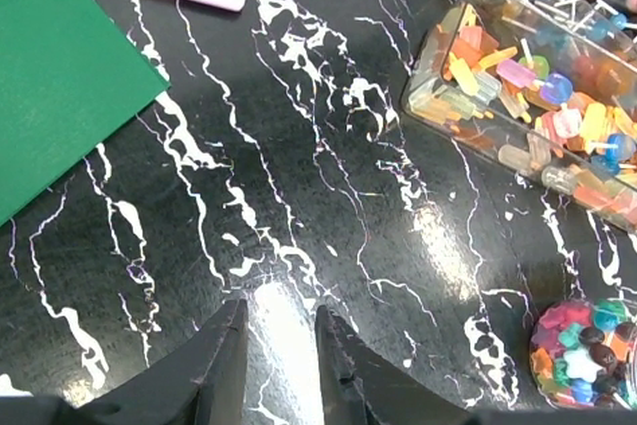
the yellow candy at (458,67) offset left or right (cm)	right: 12.2
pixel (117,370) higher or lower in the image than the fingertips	lower
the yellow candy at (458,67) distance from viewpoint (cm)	37.6
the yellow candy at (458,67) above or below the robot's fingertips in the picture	above
